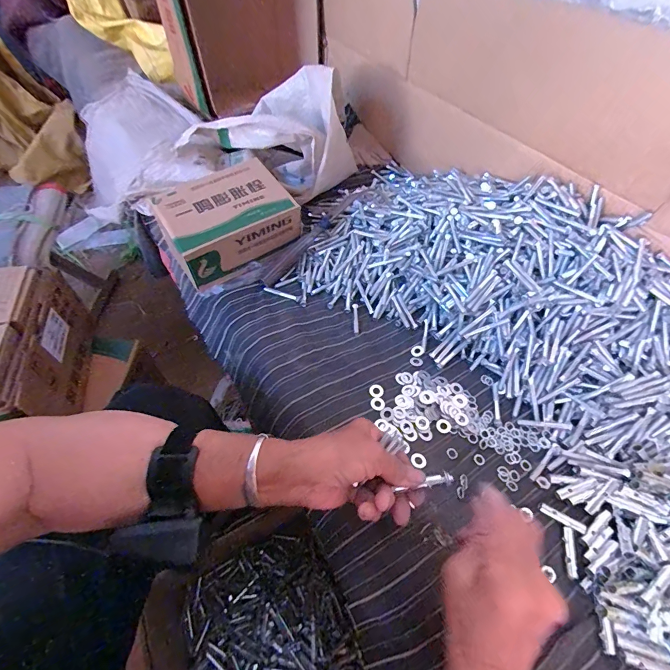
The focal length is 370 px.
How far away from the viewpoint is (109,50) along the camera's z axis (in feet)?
3.114

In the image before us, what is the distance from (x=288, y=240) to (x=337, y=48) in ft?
1.850

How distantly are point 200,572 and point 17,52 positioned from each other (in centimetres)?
148.4

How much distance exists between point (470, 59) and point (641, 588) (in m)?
0.733

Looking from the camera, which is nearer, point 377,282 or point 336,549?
point 377,282

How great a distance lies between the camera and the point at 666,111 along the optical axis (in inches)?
16.04

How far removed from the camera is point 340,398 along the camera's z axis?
43.7 centimetres

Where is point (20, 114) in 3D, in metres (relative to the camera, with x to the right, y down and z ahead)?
(-1.100, -0.772, 1.281)

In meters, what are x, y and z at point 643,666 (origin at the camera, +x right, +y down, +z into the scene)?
(0.264, 0.283, 0.313)

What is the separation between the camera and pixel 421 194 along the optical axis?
0.586 meters

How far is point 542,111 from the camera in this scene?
21.17 inches

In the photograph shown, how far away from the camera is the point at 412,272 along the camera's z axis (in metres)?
0.546

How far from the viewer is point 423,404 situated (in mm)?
443

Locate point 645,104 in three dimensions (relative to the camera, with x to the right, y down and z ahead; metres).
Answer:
(0.359, -0.267, 0.424)

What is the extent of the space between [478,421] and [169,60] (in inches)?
44.13

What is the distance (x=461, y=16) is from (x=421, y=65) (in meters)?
0.098

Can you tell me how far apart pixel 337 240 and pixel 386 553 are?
1.847 ft

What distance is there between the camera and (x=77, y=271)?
3.410 feet

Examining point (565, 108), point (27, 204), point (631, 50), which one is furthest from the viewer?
point (27, 204)

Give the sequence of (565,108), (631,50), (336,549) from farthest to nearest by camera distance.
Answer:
(336,549), (565,108), (631,50)

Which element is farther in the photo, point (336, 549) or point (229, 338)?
point (336, 549)

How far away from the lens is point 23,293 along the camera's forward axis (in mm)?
603

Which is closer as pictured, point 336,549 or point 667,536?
point 667,536
